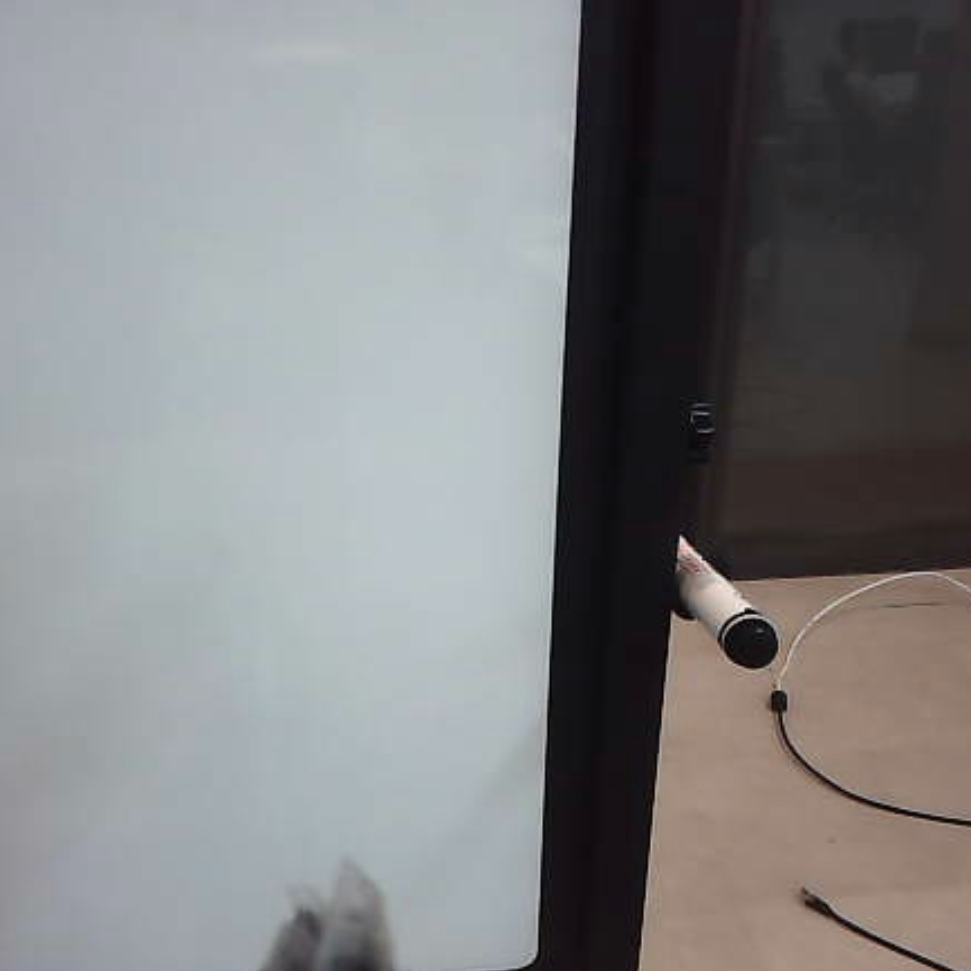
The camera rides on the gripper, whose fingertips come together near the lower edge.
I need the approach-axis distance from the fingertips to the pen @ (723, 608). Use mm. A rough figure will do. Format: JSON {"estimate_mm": 182}
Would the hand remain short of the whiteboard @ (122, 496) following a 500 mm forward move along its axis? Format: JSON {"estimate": false}
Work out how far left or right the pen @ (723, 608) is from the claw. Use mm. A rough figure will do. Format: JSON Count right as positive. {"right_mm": 92}
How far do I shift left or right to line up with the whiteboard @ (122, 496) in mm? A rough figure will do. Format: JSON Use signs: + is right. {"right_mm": -87}
